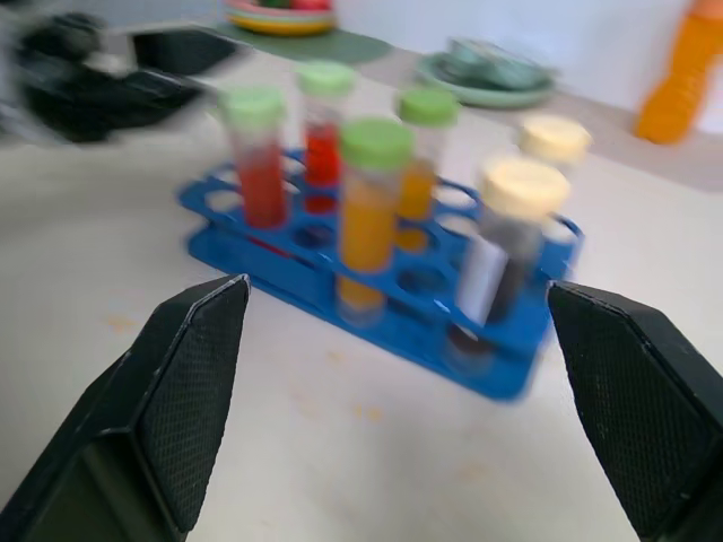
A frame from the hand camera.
Which object, point (194, 304) or point (212, 245), has more distance to the camera?
A. point (194, 304)
B. point (212, 245)
B.
Say how far point (194, 304) is from point (392, 305).
A. 12.5 cm
B. 20.3 cm
B.
Is point (224, 190) in front of point (478, 470), as seen from the camera?
A. No
B. Yes
A.
In this picture, how far from the camera is point (237, 255)?
A. 28.1 cm
B. 12.9 cm
A.
Work out how far point (426, 138) is from the camera's viewpoint.
A. 24.5 cm
B. 8.4 cm
C. 42.0 cm
D. 14.3 cm
A.
